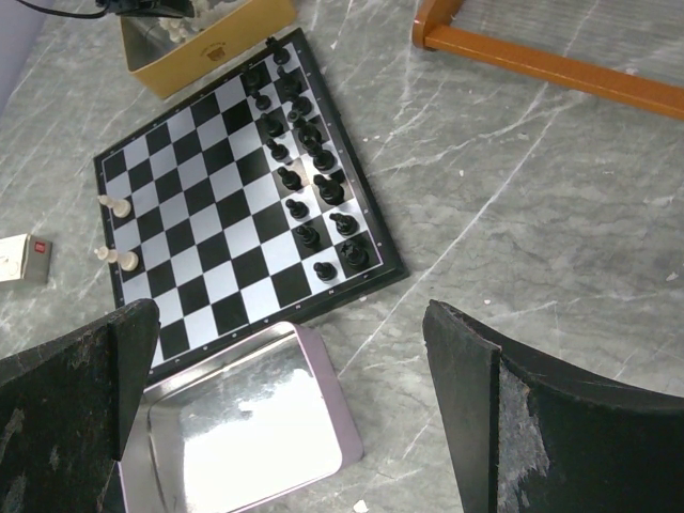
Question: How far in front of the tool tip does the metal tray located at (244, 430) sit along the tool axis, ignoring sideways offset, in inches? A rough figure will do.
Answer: Roughly 2 inches ahead of the tips.

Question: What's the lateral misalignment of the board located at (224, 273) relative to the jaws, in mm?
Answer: Looks like 71 millimetres to the left.

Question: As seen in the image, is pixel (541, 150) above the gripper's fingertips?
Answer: Yes.

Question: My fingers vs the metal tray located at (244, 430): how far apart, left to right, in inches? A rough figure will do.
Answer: That's 2 inches to the left.

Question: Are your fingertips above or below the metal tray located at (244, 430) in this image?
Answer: In the image, the fingertips are above the metal tray located at (244, 430).

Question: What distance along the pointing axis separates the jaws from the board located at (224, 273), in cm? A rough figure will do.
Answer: Roughly 18 centimetres ahead of the tips.

